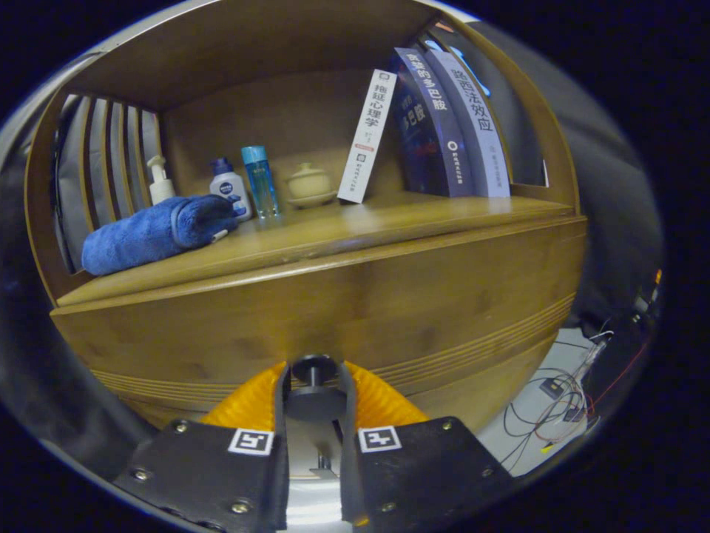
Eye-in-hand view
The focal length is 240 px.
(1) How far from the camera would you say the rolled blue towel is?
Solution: The depth is 15.9 centimetres.
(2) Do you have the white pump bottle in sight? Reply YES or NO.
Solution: YES.
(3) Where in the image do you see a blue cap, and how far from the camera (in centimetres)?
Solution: (221, 166), 33.9 centimetres
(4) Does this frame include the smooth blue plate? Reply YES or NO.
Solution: NO.
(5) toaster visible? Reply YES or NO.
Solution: NO.
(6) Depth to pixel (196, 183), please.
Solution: That's 38.8 centimetres.
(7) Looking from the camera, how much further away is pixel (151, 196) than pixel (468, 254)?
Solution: 15.9 centimetres behind.
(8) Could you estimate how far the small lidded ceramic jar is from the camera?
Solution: It's about 34.1 centimetres away.
